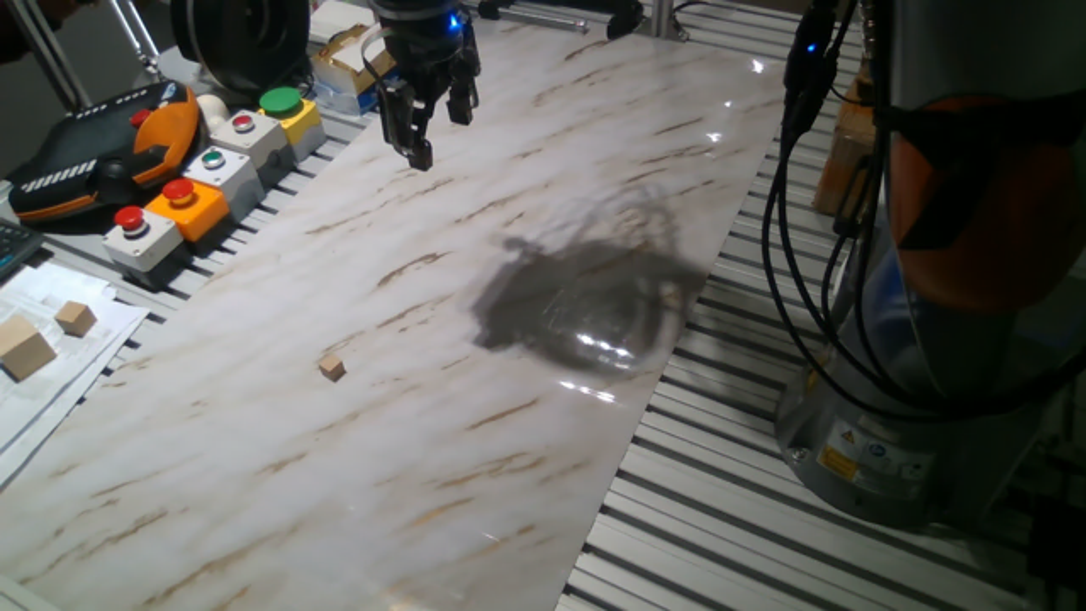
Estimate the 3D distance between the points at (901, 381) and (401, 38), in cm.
53.8
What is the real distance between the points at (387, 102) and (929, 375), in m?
0.541
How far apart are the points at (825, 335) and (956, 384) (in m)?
0.119
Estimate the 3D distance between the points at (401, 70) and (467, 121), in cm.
13.3
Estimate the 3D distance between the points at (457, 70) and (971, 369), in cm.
55.3
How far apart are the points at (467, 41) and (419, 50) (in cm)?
9.8
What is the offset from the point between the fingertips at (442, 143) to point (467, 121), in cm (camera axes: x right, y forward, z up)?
2.6, 2.0, 2.9
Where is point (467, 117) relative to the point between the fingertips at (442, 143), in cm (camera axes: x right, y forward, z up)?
2.6, 1.6, 3.2
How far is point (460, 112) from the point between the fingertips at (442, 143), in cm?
4.4
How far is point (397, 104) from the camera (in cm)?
73.6
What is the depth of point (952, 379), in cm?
65.2
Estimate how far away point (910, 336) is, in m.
0.664
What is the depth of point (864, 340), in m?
0.684
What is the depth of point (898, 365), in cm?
66.4
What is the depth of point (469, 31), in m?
0.804
